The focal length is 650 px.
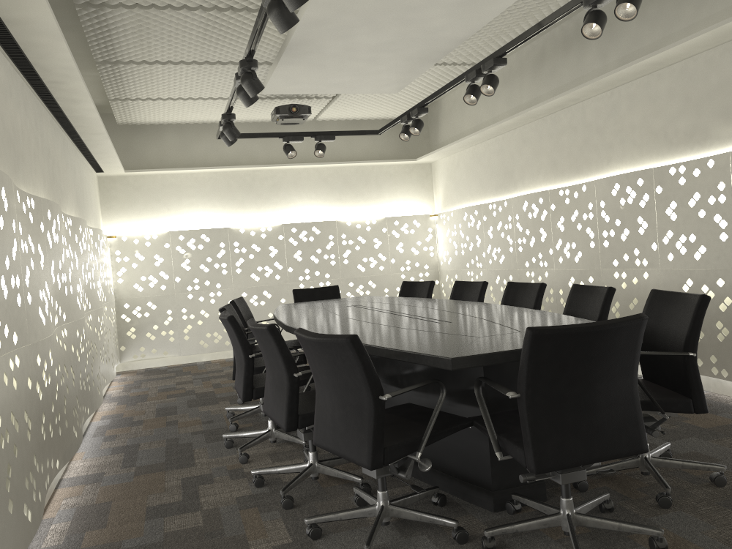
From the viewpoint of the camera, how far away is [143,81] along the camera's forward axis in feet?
16.7

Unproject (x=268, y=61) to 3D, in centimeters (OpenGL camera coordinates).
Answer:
(-74, 161, -490)

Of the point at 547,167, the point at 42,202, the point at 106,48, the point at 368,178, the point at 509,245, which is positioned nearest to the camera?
the point at 42,202

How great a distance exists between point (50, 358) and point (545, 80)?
167 inches

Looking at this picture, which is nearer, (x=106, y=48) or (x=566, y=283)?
(x=106, y=48)

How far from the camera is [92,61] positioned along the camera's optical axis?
16.5 ft

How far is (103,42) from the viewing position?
13.6ft

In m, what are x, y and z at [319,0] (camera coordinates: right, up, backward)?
(-0.21, 1.22, -2.89)

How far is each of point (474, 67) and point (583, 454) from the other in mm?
2682

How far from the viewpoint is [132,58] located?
4496 millimetres

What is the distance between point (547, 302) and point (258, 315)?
10.2ft

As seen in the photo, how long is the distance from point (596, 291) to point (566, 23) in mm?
2684

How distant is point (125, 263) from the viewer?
6603mm

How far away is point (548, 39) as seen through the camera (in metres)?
5.24

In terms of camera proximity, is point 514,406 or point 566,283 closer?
point 514,406

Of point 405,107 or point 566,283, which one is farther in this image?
point 405,107

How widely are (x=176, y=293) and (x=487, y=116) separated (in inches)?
143

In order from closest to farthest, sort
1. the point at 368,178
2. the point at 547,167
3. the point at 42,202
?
the point at 42,202 < the point at 547,167 < the point at 368,178

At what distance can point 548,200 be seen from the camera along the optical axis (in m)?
5.32

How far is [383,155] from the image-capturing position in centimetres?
754

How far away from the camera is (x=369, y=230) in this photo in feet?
24.6

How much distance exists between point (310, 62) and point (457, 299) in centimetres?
198

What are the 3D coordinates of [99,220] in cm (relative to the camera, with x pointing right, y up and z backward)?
(-266, 54, -648)
